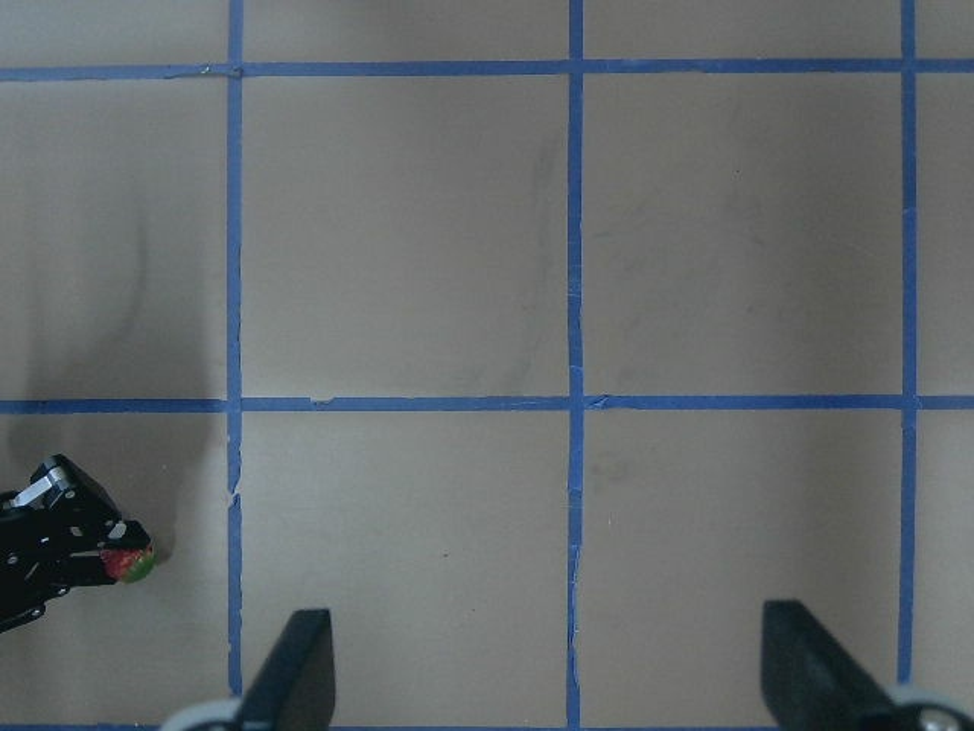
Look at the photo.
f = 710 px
TCP to the red strawberry along tool axis (meters): 0.279
the red strawberry L/R: left
